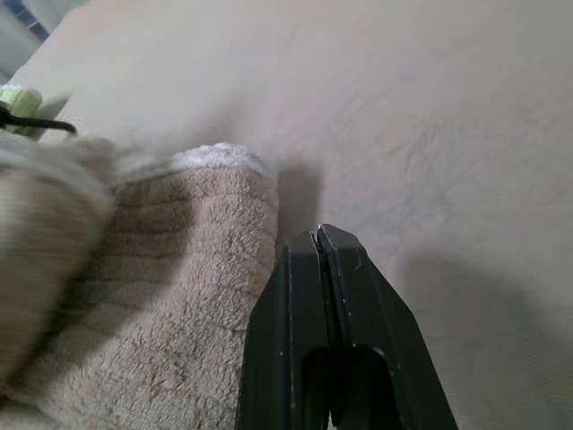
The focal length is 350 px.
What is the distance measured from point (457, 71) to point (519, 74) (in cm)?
2.5

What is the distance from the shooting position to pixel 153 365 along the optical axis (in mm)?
98

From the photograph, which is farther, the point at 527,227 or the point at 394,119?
the point at 394,119

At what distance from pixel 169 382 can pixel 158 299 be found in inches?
1.13

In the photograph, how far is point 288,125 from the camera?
192mm

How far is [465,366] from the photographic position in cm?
9.8

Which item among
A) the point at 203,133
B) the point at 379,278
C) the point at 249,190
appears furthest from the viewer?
the point at 203,133

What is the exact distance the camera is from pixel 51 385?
0.107m

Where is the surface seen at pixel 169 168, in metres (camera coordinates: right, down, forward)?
(-0.049, -0.020, 0.154)

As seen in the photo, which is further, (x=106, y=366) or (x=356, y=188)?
(x=356, y=188)

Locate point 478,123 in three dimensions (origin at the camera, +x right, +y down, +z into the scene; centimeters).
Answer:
(7.8, -3.6, 13.8)

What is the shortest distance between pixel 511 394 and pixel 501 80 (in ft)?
0.388

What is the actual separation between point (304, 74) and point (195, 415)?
185mm

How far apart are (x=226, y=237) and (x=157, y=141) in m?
0.162

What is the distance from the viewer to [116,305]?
0.397 feet

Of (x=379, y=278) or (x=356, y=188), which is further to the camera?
(x=356, y=188)

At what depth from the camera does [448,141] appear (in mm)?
140

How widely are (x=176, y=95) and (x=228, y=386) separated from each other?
0.248 meters

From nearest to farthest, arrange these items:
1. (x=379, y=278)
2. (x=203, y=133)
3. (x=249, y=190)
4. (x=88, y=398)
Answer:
(x=379, y=278) → (x=88, y=398) → (x=249, y=190) → (x=203, y=133)

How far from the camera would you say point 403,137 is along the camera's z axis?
151mm

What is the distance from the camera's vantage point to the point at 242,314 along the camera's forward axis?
10.2 centimetres

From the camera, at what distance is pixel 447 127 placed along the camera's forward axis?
0.144 metres

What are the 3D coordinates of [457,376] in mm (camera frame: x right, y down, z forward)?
(49, 46, 98)
